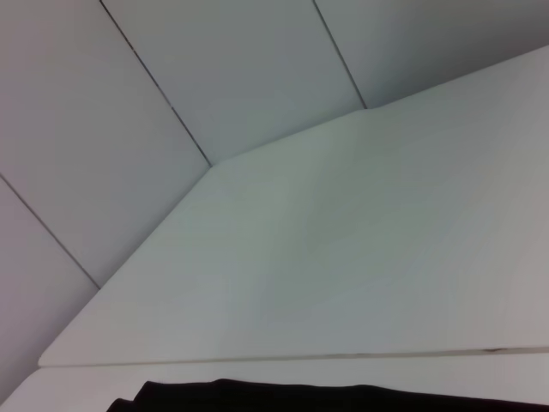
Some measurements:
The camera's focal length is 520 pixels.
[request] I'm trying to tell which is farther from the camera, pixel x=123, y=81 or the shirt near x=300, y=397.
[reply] pixel x=123, y=81
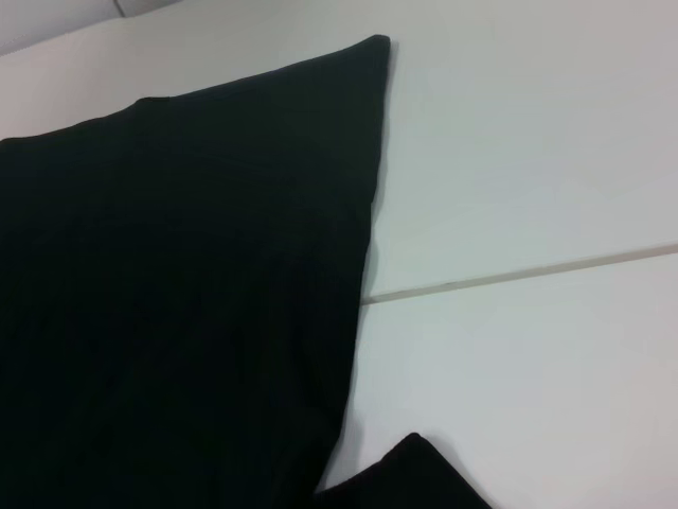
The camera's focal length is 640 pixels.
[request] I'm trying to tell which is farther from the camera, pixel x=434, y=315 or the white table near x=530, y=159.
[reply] the white table near x=530, y=159
